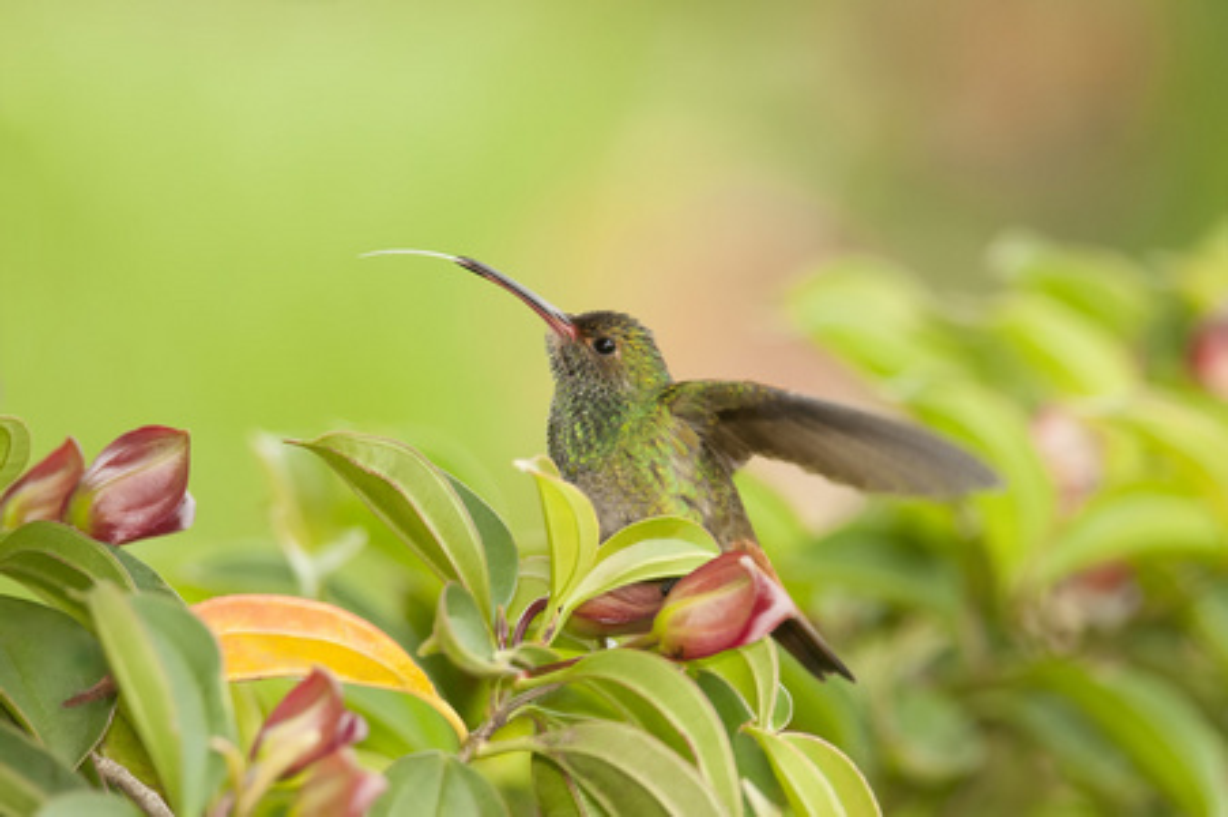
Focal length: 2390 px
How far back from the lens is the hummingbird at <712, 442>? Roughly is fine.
39cm

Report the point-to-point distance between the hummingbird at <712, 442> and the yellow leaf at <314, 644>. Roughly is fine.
10cm

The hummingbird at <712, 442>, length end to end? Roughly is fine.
11cm

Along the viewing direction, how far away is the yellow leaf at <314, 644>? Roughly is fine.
31cm

